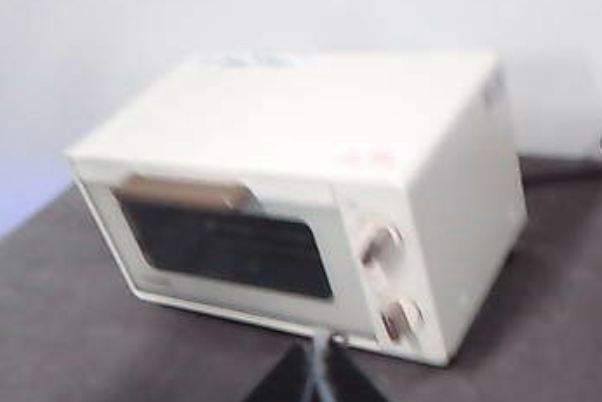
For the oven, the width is 27 centimeters.
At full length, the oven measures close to 42 centimeters.
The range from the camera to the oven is 59 centimeters.
